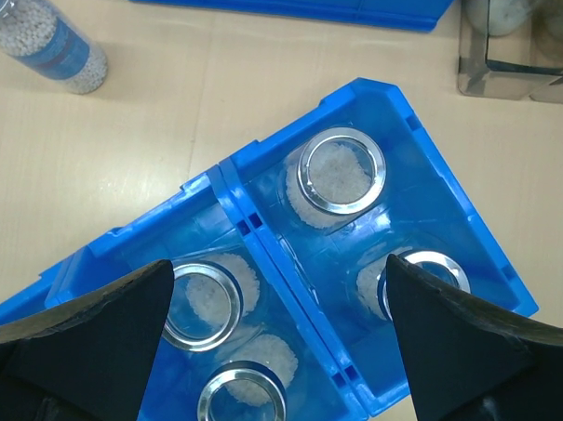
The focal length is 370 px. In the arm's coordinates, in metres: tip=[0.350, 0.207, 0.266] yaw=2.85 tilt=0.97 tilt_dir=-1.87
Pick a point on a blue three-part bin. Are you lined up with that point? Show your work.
Blue three-part bin: pixel (315, 257)
Where the gripper would land if lowered vertically: (284, 261)
Offset right in the picture ≈ 0.030 m
Offset up in the picture ≈ 0.002 m
Picture right, in the arm's axes = (cos(yaw), sin(yaw)) = (cos(2.85), sin(2.85)) = (-0.958, 0.287)
Picture up, in the arm's axes = (-sin(yaw), cos(yaw)) = (-0.287, -0.958)
Move = offset right × picture right + offset up × picture up = 0.030 × (-0.958, 0.287) + 0.002 × (-0.287, -0.958) = (-0.029, 0.007) m
New position = tip + move = (0.350, 0.207) + (-0.029, 0.007) = (0.321, 0.214) m
Distance to move = √((-0.029)² + 0.007²) = 0.030 m
Lined up (within 0.02 m)? 0.030 ≥ 0.02, so no
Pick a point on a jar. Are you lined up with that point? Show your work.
Jar: pixel (32, 31)
Where the gripper would land if lowered vertically: (284, 261)
Offset right in the picture ≈ -0.195 m
Offset up in the picture ≈ 0.181 m
Picture right, in the arm's axes = (cos(yaw), sin(yaw)) = (cos(2.85), sin(2.85)) = (-0.958, 0.287)
Picture up, in the arm's axes = (-sin(yaw), cos(yaw)) = (-0.287, -0.958)
Move = offset right × picture right + offset up × picture up = -0.195 × (-0.958, 0.287) + 0.181 × (-0.287, -0.958) = (0.135, -0.229) m
New position = tip + move = (0.350, 0.207) + (0.135, -0.229) = (0.485, -0.022) m
Distance to move = √(0.135² + (-0.229)²) = 0.266 m
Lined up (within 0.02 m)? 0.266 ≥ 0.02, so no
